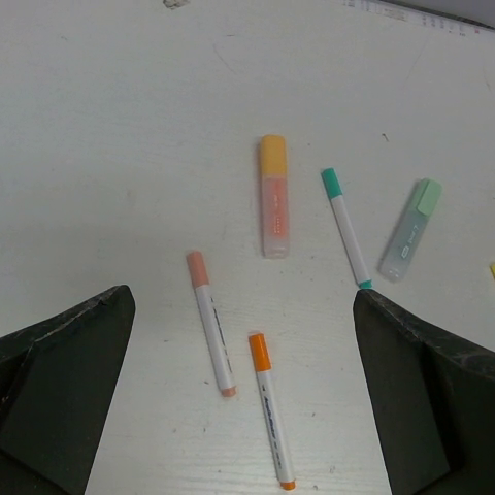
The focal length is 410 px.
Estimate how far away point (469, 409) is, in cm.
6.9
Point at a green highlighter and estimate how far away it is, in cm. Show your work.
Position in the image: (402, 246)
Edges: (398, 224), (421, 234)
Span in pixels = √((421 - 398)² + (234 - 224)²) = 25 px
True span ≈ 2.4 cm
Distance from the camera = focal length · true span / span in pixels = 410 · 2.4 / 25 = 39.4 cm
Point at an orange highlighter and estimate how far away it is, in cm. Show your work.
Position in the image: (271, 146)
Edges: (272, 135), (276, 257)
Span in pixels = √((276 - 272)² + (257 - 135)²) = 122 px
True span ≈ 11.7 cm
Distance from the camera = focal length · true span / span in pixels = 410 · 11.7 / 122 = 39.3 cm
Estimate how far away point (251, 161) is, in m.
0.391
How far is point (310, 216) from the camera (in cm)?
38.9
